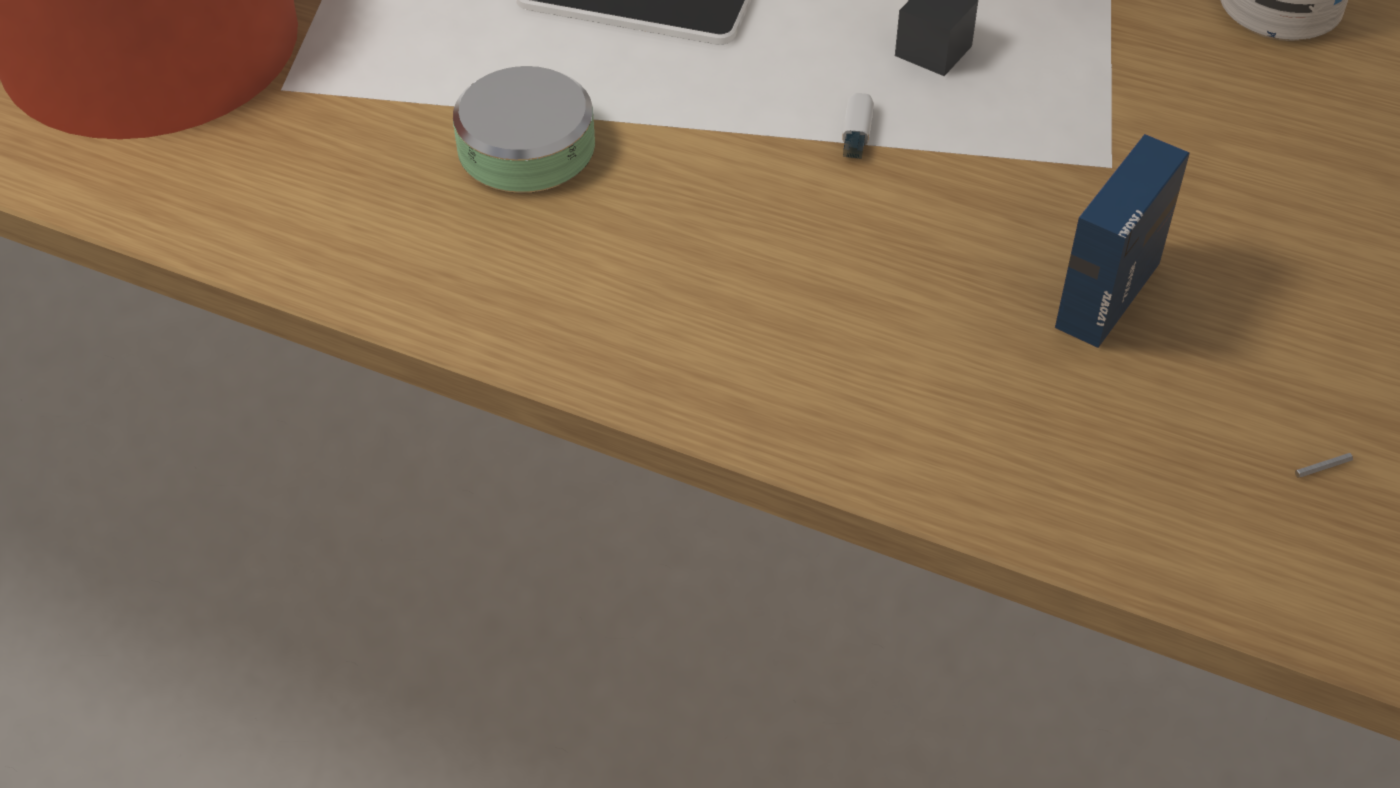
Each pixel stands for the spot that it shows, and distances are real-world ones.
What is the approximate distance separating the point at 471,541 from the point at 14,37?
817mm

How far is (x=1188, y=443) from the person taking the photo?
3.135ft

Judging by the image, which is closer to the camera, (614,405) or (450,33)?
(614,405)

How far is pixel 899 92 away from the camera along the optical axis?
1142mm

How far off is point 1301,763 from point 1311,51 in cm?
73.1

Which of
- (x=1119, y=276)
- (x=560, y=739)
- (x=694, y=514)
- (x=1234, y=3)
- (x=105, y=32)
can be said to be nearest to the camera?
(x=1119, y=276)

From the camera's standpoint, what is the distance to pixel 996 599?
5.681ft

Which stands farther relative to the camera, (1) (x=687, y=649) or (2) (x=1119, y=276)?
(1) (x=687, y=649)

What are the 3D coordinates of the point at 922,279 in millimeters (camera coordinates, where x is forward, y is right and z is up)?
(1035, 129, 66)

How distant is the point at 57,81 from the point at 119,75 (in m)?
0.041

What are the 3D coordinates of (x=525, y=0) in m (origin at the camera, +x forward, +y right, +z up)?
(1.192, -0.117, 0.263)

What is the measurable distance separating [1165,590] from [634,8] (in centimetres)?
53.6

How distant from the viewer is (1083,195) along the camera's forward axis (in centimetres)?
108.0

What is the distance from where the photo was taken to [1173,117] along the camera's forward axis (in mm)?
1126

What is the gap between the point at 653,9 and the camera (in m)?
1.185

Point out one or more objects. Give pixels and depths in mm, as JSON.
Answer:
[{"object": "plug", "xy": [857, 124], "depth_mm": 1103}, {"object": "can", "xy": [524, 129], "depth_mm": 1068}]

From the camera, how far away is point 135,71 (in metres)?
1.077

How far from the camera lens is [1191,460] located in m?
0.948
